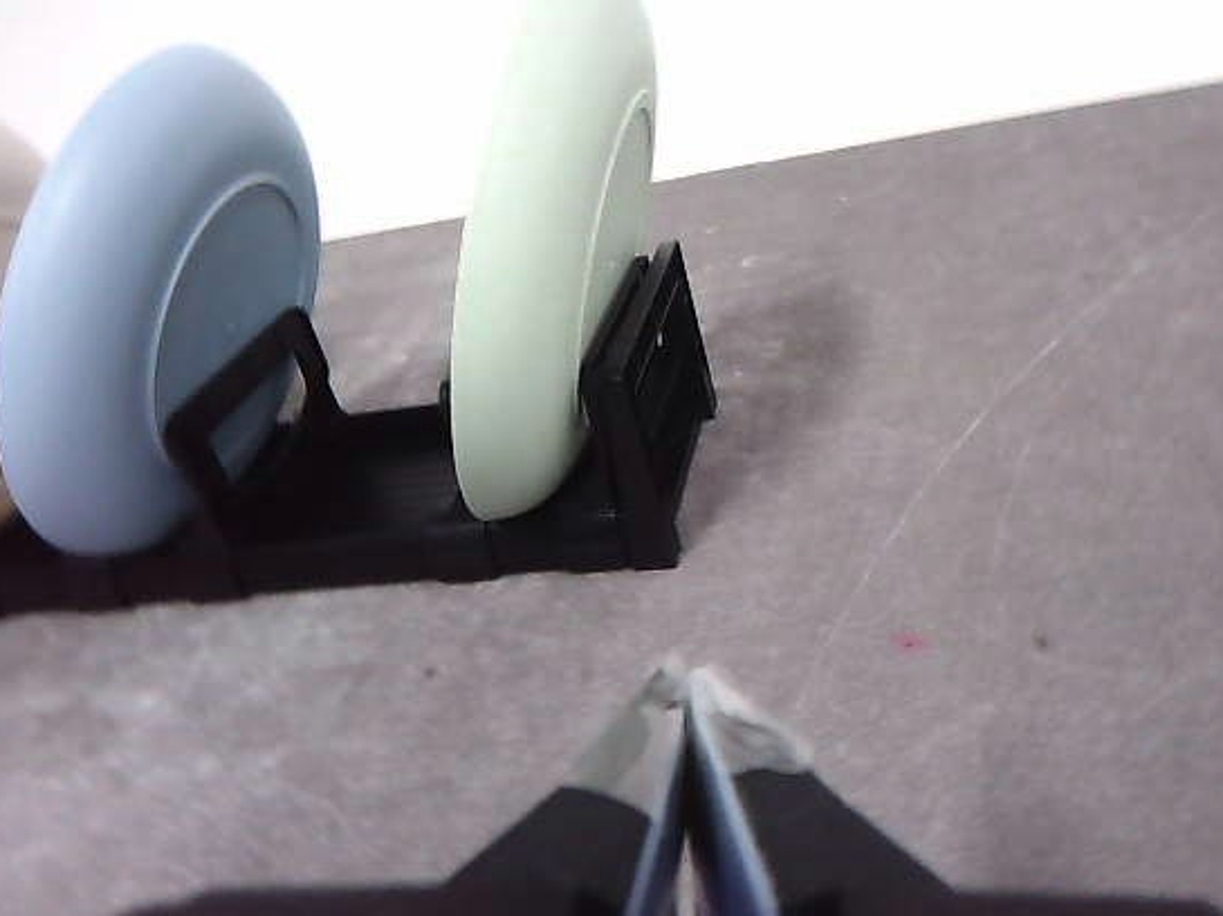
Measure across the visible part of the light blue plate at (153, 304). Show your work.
Actual size: about 18.1 cm
Opposite edges: (20, 515), (266, 84)
Size in the image = sqrt((266 - 20)^2 + (515 - 84)^2) = 496 px
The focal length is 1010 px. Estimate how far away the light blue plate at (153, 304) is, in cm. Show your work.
Depth = focal length * actual size / size in the image = 1010 * 18.1 / 496 = 36.9 cm
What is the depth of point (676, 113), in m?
0.740
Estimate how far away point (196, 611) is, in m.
0.405
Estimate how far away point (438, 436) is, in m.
0.469
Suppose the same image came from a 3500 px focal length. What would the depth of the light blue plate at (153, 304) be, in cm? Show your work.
Depth = focal length * actual size / size in the image = 3500 * 18.1 / 496 = 127.7 cm
